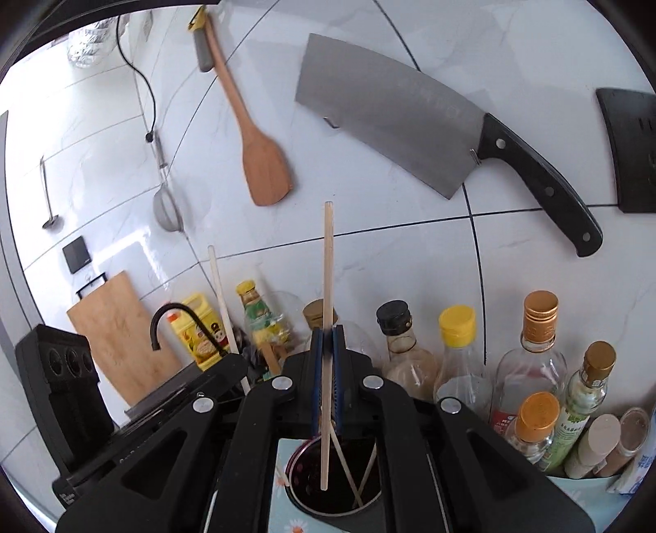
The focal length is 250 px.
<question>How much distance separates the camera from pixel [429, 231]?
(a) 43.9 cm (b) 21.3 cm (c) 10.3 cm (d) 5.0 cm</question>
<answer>b</answer>
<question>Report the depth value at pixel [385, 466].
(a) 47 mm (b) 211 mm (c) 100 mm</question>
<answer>a</answer>
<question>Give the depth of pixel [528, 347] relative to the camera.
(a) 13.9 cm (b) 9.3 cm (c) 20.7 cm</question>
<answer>a</answer>
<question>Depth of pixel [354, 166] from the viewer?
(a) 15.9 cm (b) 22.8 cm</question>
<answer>b</answer>
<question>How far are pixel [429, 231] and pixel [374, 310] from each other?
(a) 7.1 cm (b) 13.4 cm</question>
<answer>b</answer>
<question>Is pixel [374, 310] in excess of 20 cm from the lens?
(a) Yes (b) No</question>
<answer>a</answer>
